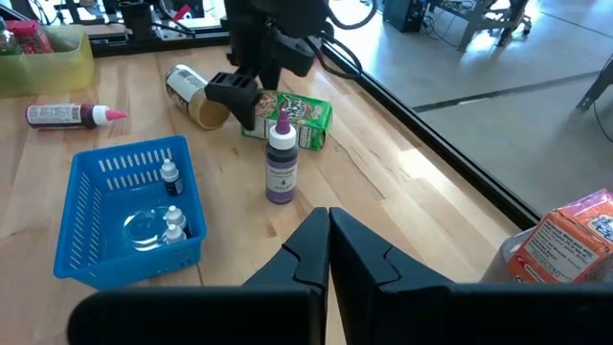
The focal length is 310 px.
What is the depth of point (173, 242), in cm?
27.9
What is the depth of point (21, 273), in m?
0.29
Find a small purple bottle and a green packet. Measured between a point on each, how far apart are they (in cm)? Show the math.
Small purple bottle: at (282, 148), depth ≈ 31.8 cm
Green packet: at (309, 110), depth ≈ 45.3 cm
Difference in the image plane ≈ 7.1 cm
Depth difference = 45.3 - 31.8 = 13.5 cm
Total distance = √(difference in the image plane² + depth difference²) = √(7.1² + 13.5²) = 15.3 cm
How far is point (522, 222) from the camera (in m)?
0.37
